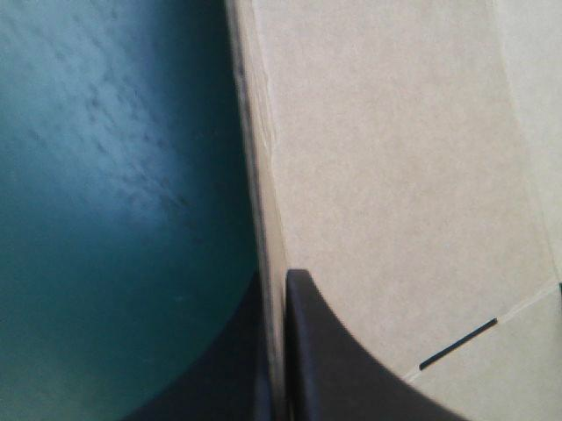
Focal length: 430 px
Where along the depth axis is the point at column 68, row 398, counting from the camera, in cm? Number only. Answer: 19.6
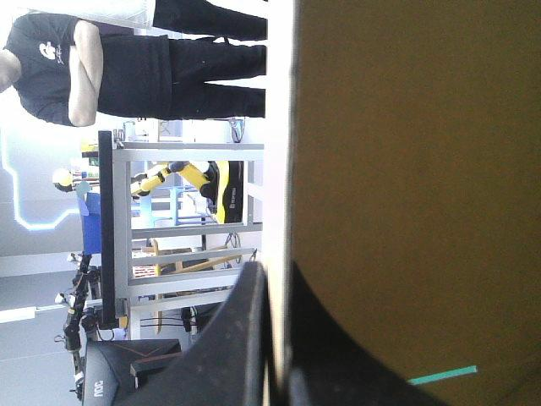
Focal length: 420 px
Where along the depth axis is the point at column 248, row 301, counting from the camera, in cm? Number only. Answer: 9.2
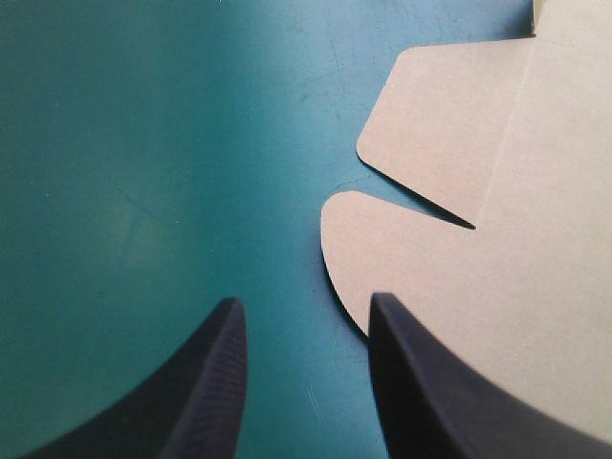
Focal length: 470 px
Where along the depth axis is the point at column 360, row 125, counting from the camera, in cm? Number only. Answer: 36.3
